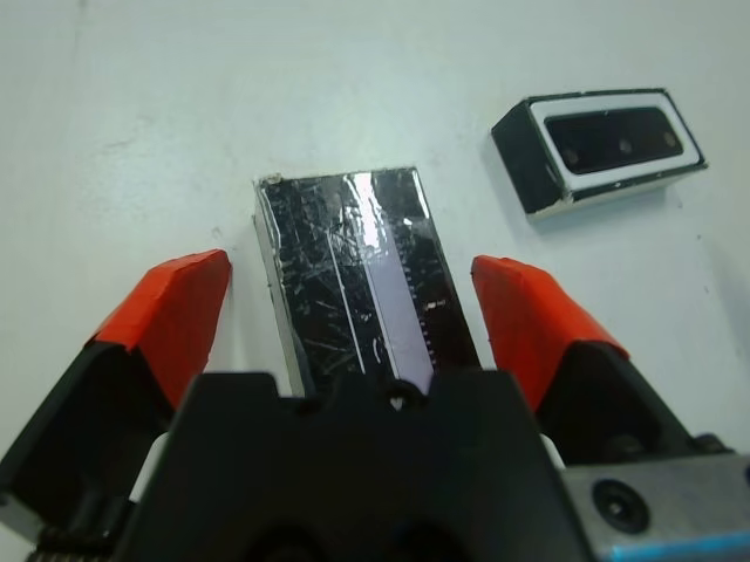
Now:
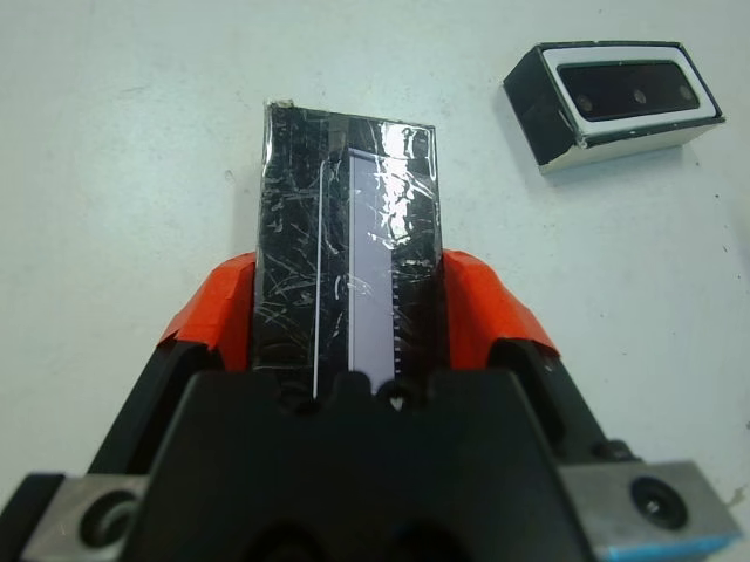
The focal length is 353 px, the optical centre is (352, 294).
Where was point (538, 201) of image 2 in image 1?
[526, 250]
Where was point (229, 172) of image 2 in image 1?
[216, 230]
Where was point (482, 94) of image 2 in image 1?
[470, 143]
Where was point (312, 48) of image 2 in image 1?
[302, 100]
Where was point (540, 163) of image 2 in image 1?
[528, 212]
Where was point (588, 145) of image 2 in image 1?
[575, 200]
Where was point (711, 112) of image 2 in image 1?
[695, 159]
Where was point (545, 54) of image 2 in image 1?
[532, 107]
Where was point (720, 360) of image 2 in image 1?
[703, 402]
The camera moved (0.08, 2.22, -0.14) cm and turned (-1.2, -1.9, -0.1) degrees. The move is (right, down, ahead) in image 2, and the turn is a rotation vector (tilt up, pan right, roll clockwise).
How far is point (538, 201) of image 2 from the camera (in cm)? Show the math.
In image 1: (526, 250)
Lens distortion: small
Corrected for the turn = (526, 250) rotated by (1.2, 1.9, 0.1) degrees = (541, 242)
Parallax in y = 242 − 201 = 41 px
Pixels from centre = 242 − 294 = -52 px
Depth = (focal length × move down − pixels from centre × move ahead) ÷ parallax = (353 × 2.22 − (-52) × (-0.14)) ÷ 41 = (783.66 − 7.28) ÷ 41 = 776.38 ÷ 41 = 18.9 cm
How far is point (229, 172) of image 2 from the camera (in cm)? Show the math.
In image 1: (216, 230)
Lens distortion: small
Corrected for the turn = (216, 230) rotated by (1.2, 1.9, 0.1) degrees = (229, 223)
Parallax in y = 223 − 172 = 51 px
Pixels from centre = 223 − 294 = -71 px
Depth = (focal length × move down − pixels from centre × move ahead) ÷ parallax = (353 × 2.22 − (-71) × (-0.14)) ÷ 51 = (783.66 − 9.94) ÷ 51 = 773.72 ÷ 51 = 15.2 cm
